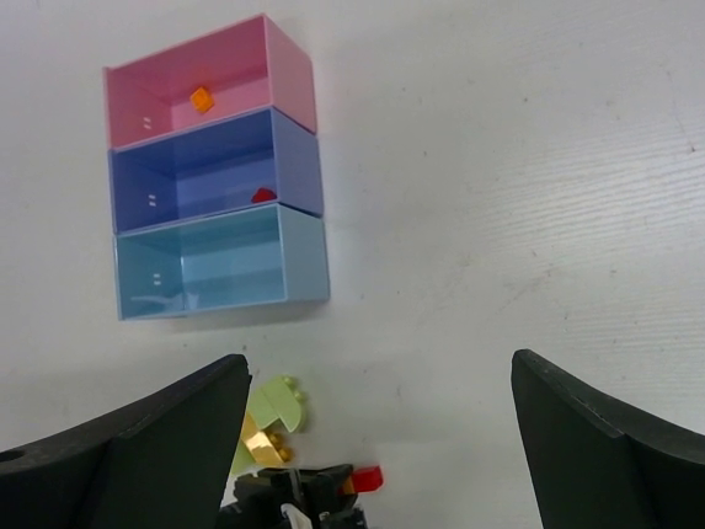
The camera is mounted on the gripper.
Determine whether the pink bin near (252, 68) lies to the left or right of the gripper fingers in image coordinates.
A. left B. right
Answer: A. left
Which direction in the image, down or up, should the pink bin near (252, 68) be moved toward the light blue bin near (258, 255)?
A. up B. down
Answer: B. down
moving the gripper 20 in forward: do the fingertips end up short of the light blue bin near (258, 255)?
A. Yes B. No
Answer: B. No
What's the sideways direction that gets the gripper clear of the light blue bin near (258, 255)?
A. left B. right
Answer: B. right
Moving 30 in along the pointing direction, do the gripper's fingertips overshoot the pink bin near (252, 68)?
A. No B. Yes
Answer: B. Yes
